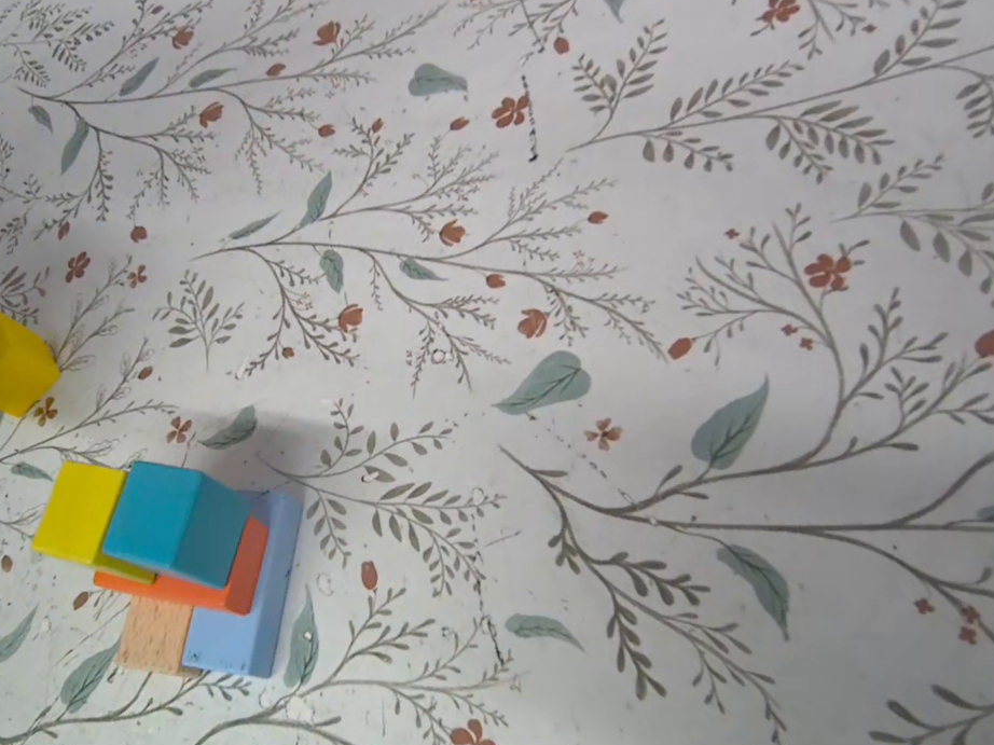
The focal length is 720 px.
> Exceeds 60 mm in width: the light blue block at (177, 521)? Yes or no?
no
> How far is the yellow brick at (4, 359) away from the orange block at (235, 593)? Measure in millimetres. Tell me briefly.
About 173 mm, straight-line.
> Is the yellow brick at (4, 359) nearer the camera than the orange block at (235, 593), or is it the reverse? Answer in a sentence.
The orange block is nearer the lens.
